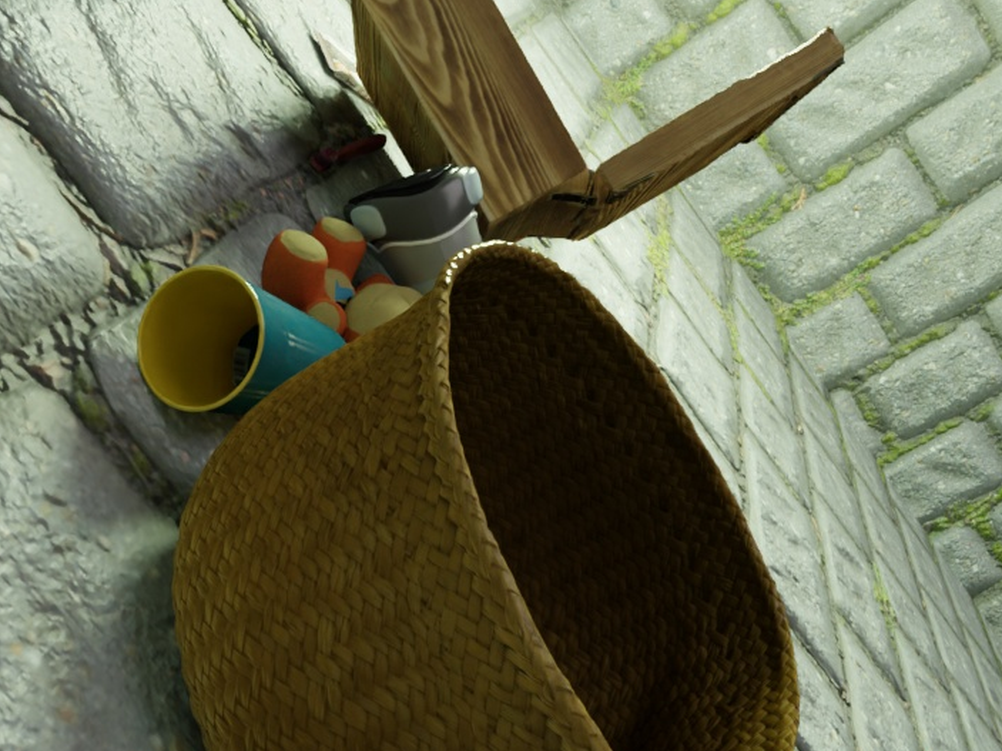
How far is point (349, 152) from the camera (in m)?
1.148
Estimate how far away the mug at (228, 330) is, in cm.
73.8
